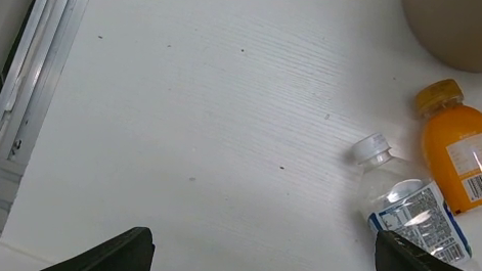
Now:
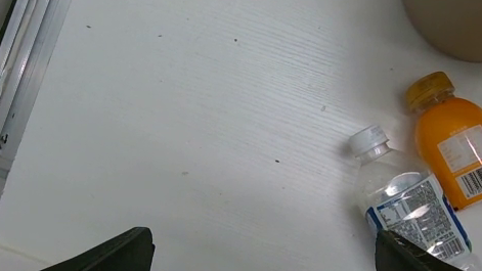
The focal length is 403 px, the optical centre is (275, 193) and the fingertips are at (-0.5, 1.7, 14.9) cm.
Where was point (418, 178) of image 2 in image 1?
[419, 185]
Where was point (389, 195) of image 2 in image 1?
[391, 202]
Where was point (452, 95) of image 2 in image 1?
[461, 103]
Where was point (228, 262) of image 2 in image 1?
[233, 266]
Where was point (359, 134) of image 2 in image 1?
[362, 142]
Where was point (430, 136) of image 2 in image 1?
[434, 143]
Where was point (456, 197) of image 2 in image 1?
[460, 201]
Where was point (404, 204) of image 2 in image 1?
[405, 210]
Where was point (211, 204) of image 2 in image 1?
[216, 209]
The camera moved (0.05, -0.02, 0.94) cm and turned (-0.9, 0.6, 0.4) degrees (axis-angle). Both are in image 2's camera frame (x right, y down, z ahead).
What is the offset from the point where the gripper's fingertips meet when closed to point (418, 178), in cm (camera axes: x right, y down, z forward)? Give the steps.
Match in image 1: (419, 185)
Lens distortion: small
Corrected for the turn = (419, 185) rotated by (0.9, -0.6, -0.4) degrees = (414, 178)
Parallax in x = 414 - 418 = -4 px, too small to triangulate
Depth: about 31.9 cm
Right of the camera = (x - centre x) * depth / focal length = (418 - 275) * 31.9 / 403 = 11.3 cm
Down from the camera = (y - centre y) * depth / focal length = (178 - 193) * 31.9 / 403 = -1.2 cm
From the fingertips = (right, down, depth) - fingertips = (11.3, -1.2, 31.9) - (-0.5, 1.7, 14.9) = (11.8, -2.9, 17.0) cm
Would closing now pinch that exact spot? no
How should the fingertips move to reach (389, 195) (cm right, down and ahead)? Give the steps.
Match in image 1: (391, 202)
Lens distortion: small
Corrected for the turn = (391, 202) rotated by (0.9, -0.6, -0.4) degrees = (386, 195)
Parallax in x = 386 - 389 = -3 px, too small to triangulate
Depth: about 32.0 cm
Right of the camera = (x - centre x) * depth / focal length = (389 - 275) * 32.0 / 403 = 9.1 cm
Down from the camera = (y - centre y) * depth / focal length = (195 - 193) * 32.0 / 403 = 0.2 cm
From the fingertips = (right, down, depth) - fingertips = (9.1, 0.2, 32.0) - (-0.5, 1.7, 14.9) = (9.6, -1.5, 17.1) cm
Would closing now pinch that exact spot? no
